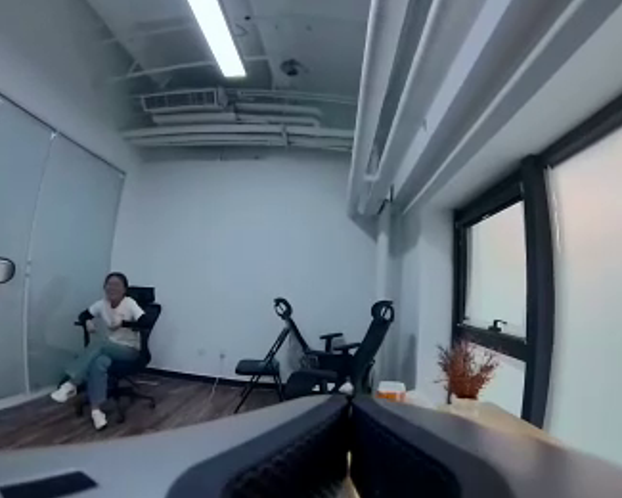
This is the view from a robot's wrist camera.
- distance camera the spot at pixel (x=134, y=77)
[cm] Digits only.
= 301.3
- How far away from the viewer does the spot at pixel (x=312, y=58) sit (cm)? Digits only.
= 256.4
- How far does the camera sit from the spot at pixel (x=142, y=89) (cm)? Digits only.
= 314.7
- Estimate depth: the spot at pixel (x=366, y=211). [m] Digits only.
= 2.991
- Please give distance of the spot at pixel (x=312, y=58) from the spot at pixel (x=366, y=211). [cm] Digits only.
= 164.4
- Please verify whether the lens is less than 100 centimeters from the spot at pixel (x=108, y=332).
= No.
